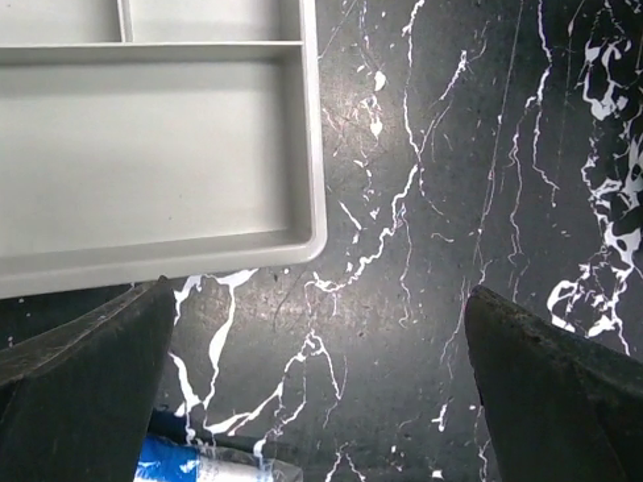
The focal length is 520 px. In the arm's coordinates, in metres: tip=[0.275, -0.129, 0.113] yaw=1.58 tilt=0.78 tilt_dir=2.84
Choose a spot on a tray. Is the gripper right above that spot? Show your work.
Tray: at (116, 112)
Going straight down, the gripper lands at: (272, 254)
Gap right in the picture: about -0.059 m
Gap up in the picture: about 0.059 m
Picture right, in the arm's axes = (cos(yaw), sin(yaw)) = (cos(1.58), sin(1.58)) = (-0.009, 1.000)
Picture up, in the arm's axes = (-sin(yaw), cos(yaw)) = (-1.000, -0.009)
Move = gap right * picture right + gap up * picture up = -0.059 * (-0.009, 1.000) + 0.059 * (-1.000, -0.009) = (-0.058, -0.060) m
Goal = tip + move = (0.275, -0.129) + (-0.058, -0.060) = (0.217, -0.189) m
Distance to move = sqrt((-0.058)^2 + (-0.060)^2) = 0.083 m
Lined up (within 0.02 m)? 0.083 >= 0.02, so no
